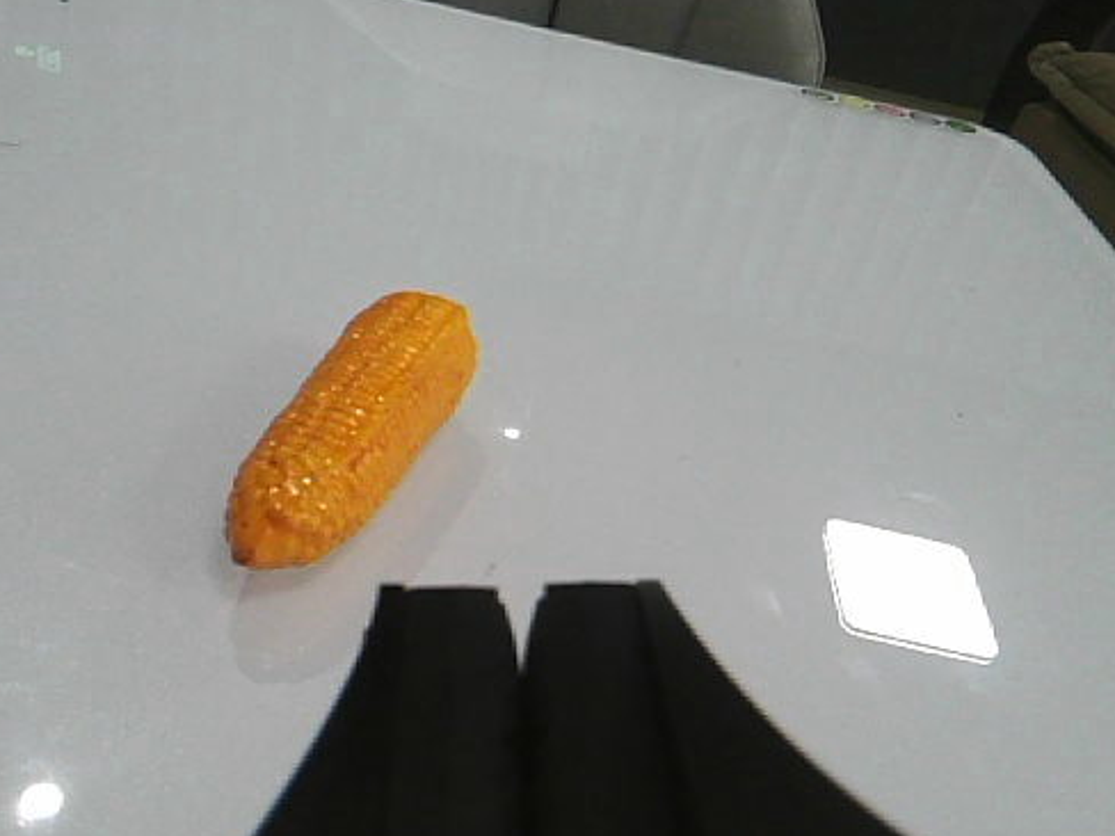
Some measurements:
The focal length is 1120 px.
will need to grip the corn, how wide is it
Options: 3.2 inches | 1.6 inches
1.6 inches
